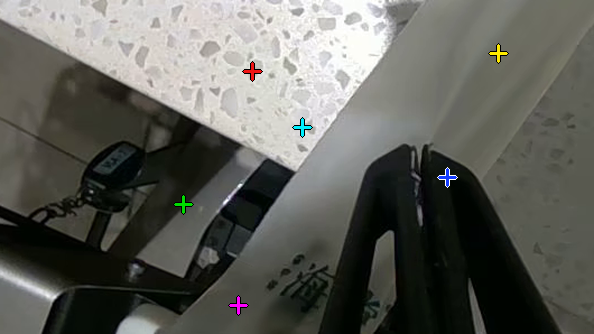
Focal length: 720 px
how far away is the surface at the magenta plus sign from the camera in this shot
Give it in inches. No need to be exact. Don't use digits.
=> Six inches.
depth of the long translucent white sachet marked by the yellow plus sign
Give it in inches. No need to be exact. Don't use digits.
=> Five inches.
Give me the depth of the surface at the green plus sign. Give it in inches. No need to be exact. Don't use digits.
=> Thirty-five inches.
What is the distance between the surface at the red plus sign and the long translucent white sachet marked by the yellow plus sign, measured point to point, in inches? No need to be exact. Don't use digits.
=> Three inches.
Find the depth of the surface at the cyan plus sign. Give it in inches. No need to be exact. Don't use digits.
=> Eight inches.
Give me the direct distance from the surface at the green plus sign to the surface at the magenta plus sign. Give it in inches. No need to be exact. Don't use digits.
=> Thirty inches.
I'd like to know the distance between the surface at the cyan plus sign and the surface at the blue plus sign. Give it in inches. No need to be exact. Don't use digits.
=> Three inches.
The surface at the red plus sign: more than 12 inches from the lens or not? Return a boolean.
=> False
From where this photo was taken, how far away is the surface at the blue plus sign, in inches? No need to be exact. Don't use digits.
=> Five inches.
